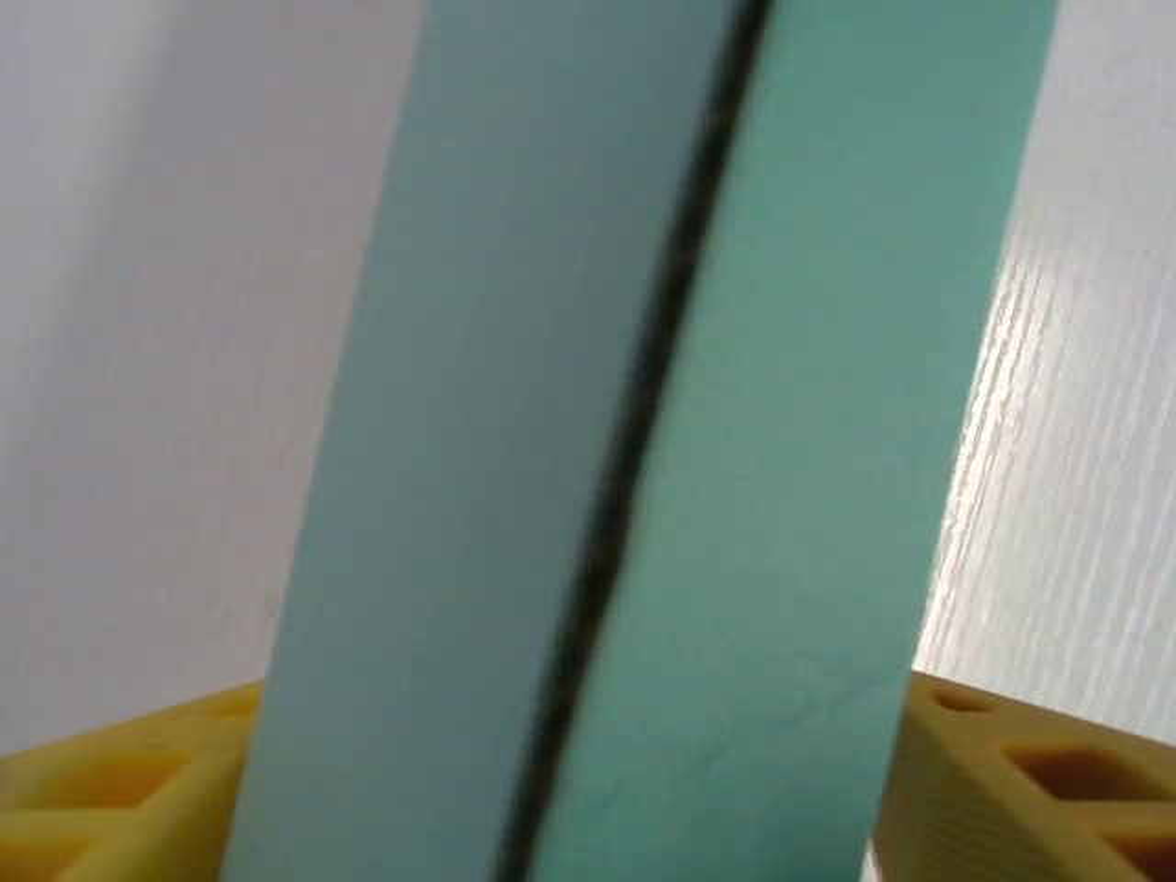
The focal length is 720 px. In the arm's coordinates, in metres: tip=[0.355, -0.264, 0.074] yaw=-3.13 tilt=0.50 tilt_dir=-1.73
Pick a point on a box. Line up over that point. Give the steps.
Box: at (811, 458)
Spot straight below the gripper: (597, 708)
Gap right in the picture ~ 0.012 m
Gap up in the picture ~ 0.032 m
Picture right, in the arm's axes = (cos(yaw), sin(yaw)) = (cos(-3.13), sin(-3.13)) = (-1.000, -0.012)
Picture up, in the arm's axes = (-sin(yaw), cos(yaw)) = (0.012, -1.000)
Move = gap right * picture right + gap up * picture up = 0.012 * (-1.000, -0.012) + 0.032 * (0.012, -1.000) = (-0.012, -0.032) m
Goal = tip + move = (0.355, -0.264) + (-0.012, -0.032) = (0.343, -0.296) m
Distance to move = sqrt((-0.012)**2 + (-0.032)**2) = 0.034 m
Already lined up (within 0.02 m)? 0.034 >= 0.02, so no
